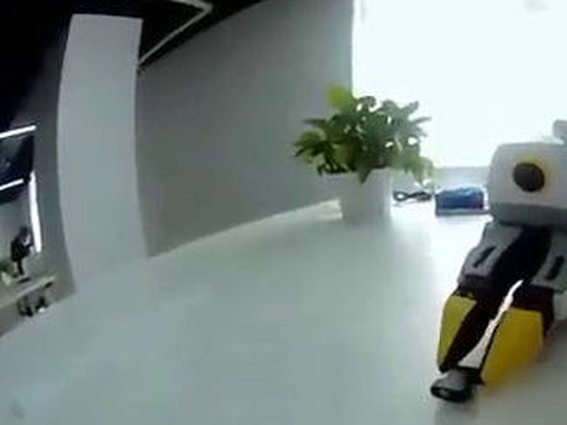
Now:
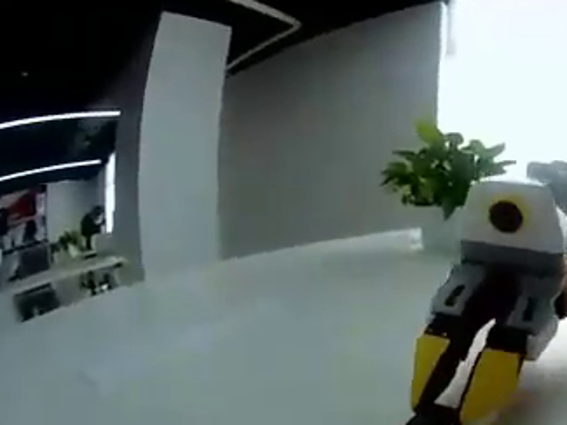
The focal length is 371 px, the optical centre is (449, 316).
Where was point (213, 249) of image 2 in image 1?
[140, 249]
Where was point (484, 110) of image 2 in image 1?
[400, 73]
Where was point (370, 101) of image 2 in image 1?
[284, 77]
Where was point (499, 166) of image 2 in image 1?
[414, 124]
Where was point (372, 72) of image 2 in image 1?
[285, 47]
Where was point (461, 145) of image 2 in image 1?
[374, 107]
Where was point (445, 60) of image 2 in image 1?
[359, 26]
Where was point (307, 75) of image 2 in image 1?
[220, 58]
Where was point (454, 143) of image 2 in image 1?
[366, 106]
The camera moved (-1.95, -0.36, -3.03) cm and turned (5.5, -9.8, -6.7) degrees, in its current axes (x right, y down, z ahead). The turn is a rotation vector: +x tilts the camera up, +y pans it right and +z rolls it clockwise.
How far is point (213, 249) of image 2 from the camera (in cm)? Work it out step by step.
In image 1: (140, 249)
Lens distortion: too large to triangulate
Depth by eye ~ 278.7 cm
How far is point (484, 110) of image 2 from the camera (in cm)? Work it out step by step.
In image 1: (400, 73)
Lens distortion: too large to triangulate
Depth by eye ~ 226.4 cm
